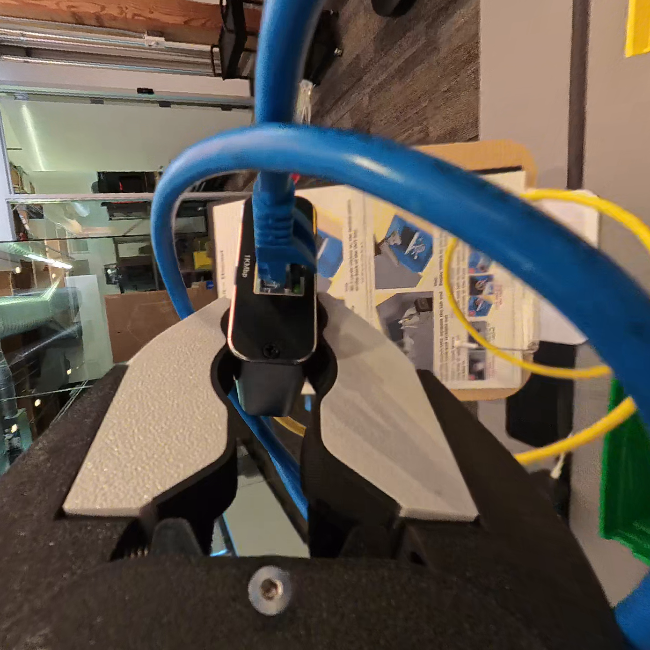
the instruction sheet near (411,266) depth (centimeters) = 52.4
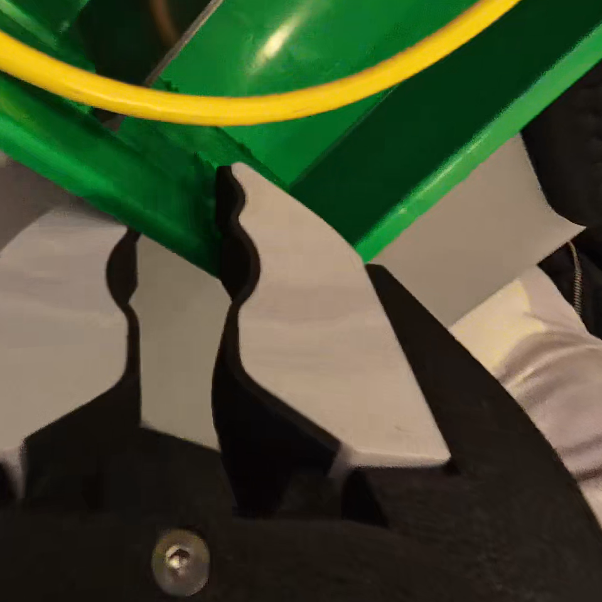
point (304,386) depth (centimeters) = 7.6
